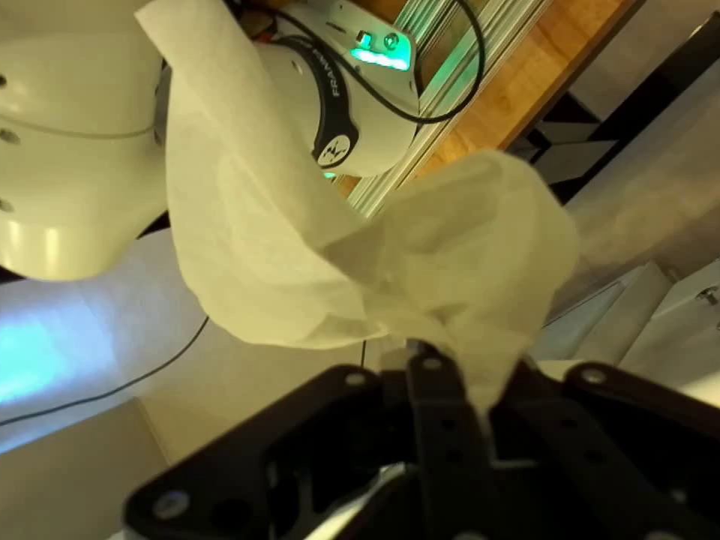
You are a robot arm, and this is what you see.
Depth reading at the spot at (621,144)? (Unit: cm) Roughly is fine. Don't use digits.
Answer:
one hundred twenty centimetres
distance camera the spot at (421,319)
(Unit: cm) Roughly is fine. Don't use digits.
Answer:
sixteen centimetres
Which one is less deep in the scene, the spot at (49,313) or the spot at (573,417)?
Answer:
the spot at (573,417)
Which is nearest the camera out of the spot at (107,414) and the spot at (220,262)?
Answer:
the spot at (220,262)
